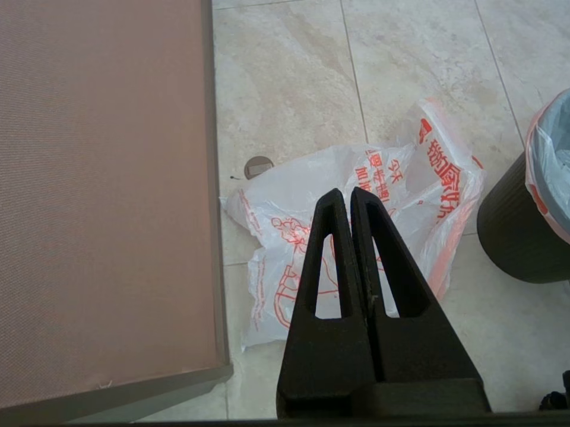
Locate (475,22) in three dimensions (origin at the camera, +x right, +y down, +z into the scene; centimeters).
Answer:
(43.8, -43.9, 85.9)

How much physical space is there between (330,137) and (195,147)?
28.0cm

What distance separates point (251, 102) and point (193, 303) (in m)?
0.457

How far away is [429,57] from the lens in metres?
0.839

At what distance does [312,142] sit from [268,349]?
40.8 centimetres

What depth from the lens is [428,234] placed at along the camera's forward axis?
1.822 feet

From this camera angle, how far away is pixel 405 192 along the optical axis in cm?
61.6

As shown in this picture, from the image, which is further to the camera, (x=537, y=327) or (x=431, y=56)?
(x=431, y=56)

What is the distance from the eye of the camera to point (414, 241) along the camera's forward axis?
0.563 metres

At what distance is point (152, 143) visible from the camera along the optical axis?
50.2 cm

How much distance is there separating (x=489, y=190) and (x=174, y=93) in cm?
59.2

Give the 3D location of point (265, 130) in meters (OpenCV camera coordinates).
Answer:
(-0.040, -0.171, 0.803)

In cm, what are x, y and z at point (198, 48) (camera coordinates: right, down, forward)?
(-16.3, -31.1, 74.8)

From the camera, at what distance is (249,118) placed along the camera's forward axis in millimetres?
813

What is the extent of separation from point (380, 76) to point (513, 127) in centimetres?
29.7

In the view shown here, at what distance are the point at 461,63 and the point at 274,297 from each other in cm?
65.3

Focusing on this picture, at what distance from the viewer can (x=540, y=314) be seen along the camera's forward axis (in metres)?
0.641

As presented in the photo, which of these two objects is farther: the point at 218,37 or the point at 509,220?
the point at 218,37

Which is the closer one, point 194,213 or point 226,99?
point 194,213

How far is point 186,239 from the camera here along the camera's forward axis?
562mm

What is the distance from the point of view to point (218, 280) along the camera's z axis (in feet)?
2.192
